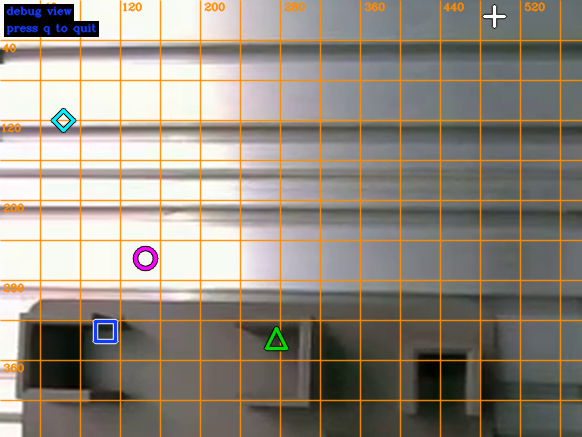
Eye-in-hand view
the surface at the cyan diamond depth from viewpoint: 44.1 cm
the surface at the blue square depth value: 41.3 cm
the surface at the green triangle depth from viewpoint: 39.9 cm
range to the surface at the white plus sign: 42.1 cm
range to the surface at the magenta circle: 42.2 cm
